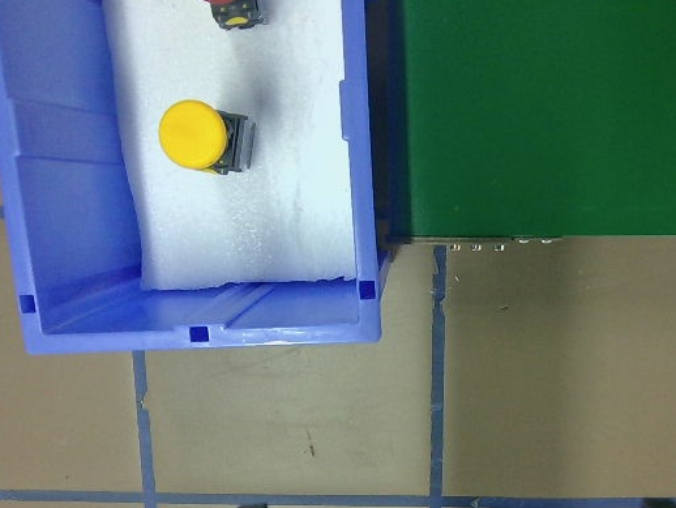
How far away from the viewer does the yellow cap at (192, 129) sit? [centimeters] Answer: 34.4
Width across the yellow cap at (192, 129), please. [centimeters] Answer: 3.8
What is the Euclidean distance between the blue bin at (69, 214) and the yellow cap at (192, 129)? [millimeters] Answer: 98
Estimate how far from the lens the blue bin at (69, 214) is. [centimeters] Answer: 36.9
